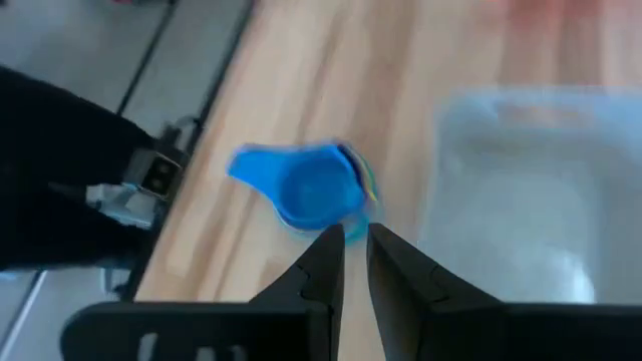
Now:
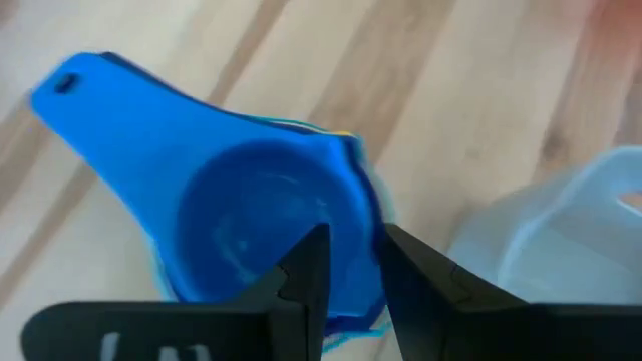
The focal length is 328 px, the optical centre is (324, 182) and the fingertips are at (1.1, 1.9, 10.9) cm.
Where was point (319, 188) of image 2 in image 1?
[336, 170]
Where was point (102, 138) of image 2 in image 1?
[252, 174]
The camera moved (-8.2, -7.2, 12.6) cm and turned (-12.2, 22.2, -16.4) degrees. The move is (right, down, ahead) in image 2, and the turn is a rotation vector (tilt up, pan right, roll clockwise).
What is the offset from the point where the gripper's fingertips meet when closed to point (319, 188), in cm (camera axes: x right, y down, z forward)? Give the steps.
Match in image 1: (336, 170)
Lens distortion: small
Without the rotation = (336, 170) rotated by (12.2, -22.2, 16.4) degrees = (218, 80)
Parallax in y = 80 - 188 = -108 px
Pixels from centre = 80 - 182 = -102 px
Depth = (focal length * move down - pixels from centre * move ahead) / parallax = (328 * (-7.2) - (-102) * 12.6) / (-108) = (-2361.6 - (-1285.2)) / (-108) = -1076.4 / (-108) = 10.0 cm
Right of the camera = (x - centre x) * depth / focal length = (319 - 324) * 10.0 / 328 = -0.2 cm
Down from the camera = (y - centre y) * depth / focal length = (188 - 182) * 10.0 / 328 = 0.2 cm
Offset = (right, down, depth) - fingertips = (-0.2, 0.2, 10.0) - (1.1, 1.9, 10.9) = (-1.3, -1.7, -0.9) cm
Would closing now pinch that exact spot? no
